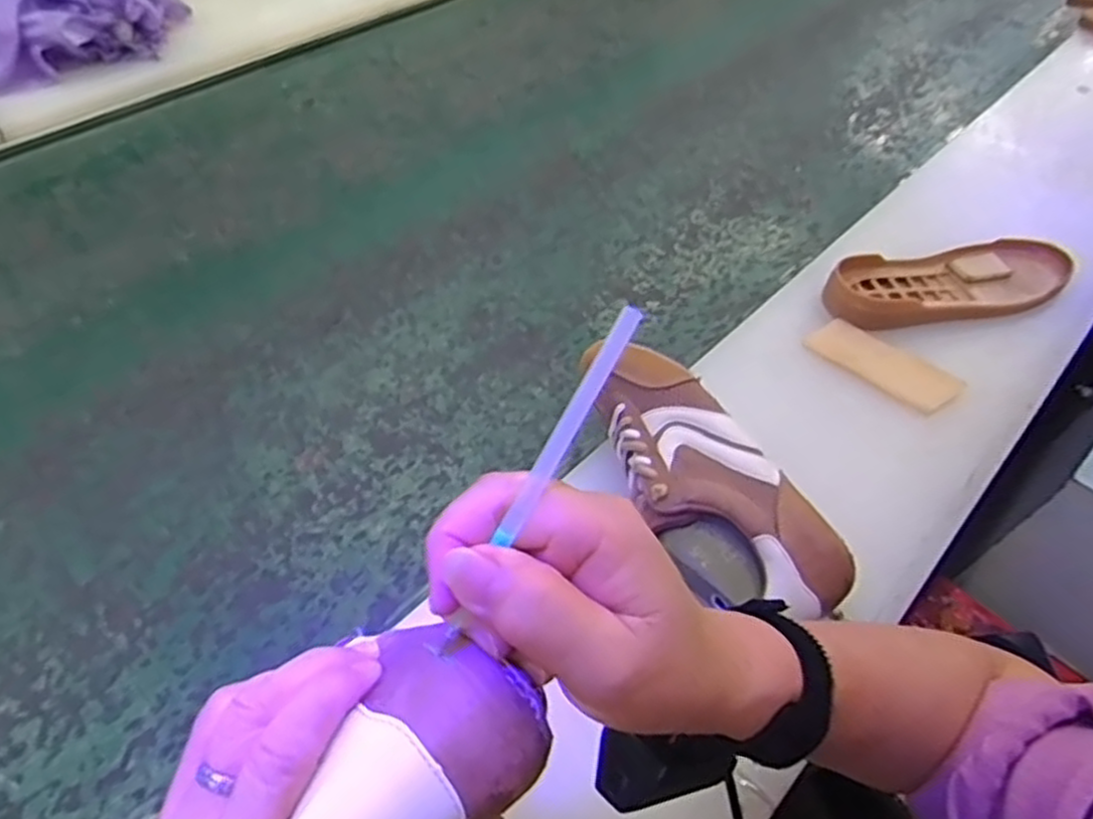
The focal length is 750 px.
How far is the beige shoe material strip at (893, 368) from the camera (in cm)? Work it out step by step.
Opposite edges: (815, 330), (952, 401)
Real size across the view ≈ 13.6 cm
Size in pixels = √((952 − 815)² + (401 − 330)²) = 154 px
Distance = focal length × real size ÷ size in pixels = 750 × 13.6 ÷ 154 = 66.2 cm
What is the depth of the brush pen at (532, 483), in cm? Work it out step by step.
Opposite edges: (632, 307), (441, 655)
Real size across the view ≈ 12.2 cm
Size in pixels = √((632 − 441)² + (655 − 307)²) = 397 px
Distance = focal length × real size ÷ size in pixels = 750 × 12.2 ÷ 397 = 23.0 cm
